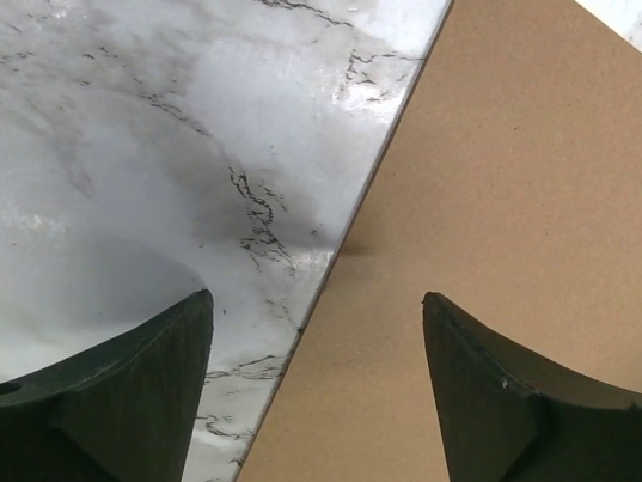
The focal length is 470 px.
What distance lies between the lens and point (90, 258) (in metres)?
0.14

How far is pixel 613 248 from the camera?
8.09 inches

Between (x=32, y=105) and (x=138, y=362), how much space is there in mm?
70

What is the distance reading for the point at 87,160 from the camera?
12.5 centimetres

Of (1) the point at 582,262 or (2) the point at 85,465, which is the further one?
(1) the point at 582,262

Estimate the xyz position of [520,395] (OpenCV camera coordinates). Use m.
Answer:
(0.030, 0.023, 0.069)

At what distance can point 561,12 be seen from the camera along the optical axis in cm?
14.9

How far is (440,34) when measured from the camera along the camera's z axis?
139mm

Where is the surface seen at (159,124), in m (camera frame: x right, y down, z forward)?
(-0.043, -0.031, 0.127)

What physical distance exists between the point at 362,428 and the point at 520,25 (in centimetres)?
16.7

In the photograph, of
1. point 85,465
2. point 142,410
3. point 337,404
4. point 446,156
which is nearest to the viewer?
point 85,465

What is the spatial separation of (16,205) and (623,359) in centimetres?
28.3

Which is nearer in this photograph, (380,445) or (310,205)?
(310,205)

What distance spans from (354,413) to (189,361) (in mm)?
97

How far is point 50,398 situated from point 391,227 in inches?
4.64

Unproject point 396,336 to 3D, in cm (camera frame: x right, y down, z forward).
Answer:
(3.0, 3.8, 18.6)

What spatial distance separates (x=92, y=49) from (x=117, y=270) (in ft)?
0.20

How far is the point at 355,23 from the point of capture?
131 millimetres

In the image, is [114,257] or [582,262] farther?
[582,262]

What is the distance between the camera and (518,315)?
0.20 meters

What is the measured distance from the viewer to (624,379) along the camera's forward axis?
0.26 meters

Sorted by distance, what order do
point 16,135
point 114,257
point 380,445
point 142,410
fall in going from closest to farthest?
1. point 142,410
2. point 16,135
3. point 114,257
4. point 380,445

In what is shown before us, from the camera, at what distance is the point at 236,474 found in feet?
0.63
